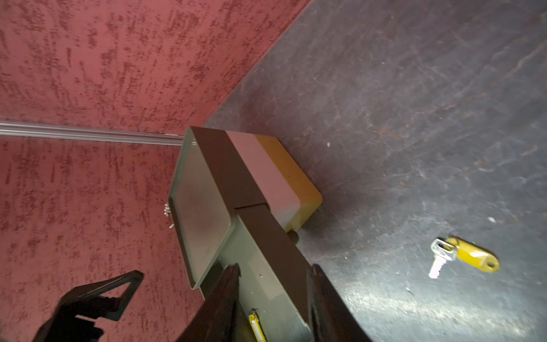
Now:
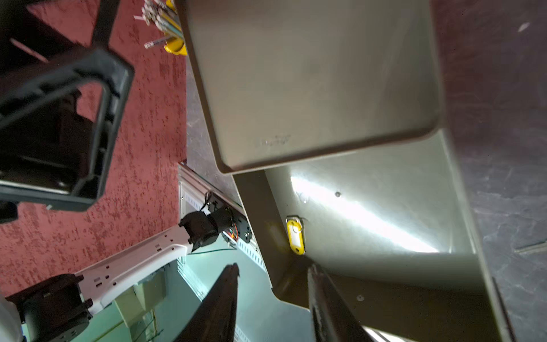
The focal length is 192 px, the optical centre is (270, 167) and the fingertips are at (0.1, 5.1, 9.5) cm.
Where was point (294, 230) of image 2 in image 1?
[254, 323]
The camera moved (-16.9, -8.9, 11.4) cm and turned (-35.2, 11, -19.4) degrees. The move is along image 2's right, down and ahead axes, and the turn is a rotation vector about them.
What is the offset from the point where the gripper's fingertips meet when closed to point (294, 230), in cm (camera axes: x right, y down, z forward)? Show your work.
In image 1: (254, 323)
Lens distortion: small
With the camera's turn undone = (254, 323) rotated by (35.2, -11, 19.4) degrees = (198, 168)
Shift in x = 198 - 294 = -96 px
Pixels from centre = 198 - 270 = -72 px
Depth = (focal length · move right - pixels from centre · move ahead) / shift = (192 · (-16.9) - (-72) · 11.4) / (-96) = (-3244.8 - (-820.8)) / (-96) = -2424 / (-96) = 25.2 cm
Right of the camera ≈ 3.2 cm
Down from the camera ≈ 7.7 cm
Offset = (right, down, depth) - fingertips = (3.2, 7.7, 25.2) - (0.1, 5.1, 9.5) = (3.1, 2.6, 15.7) cm
Is that point where the fingertips would close? no
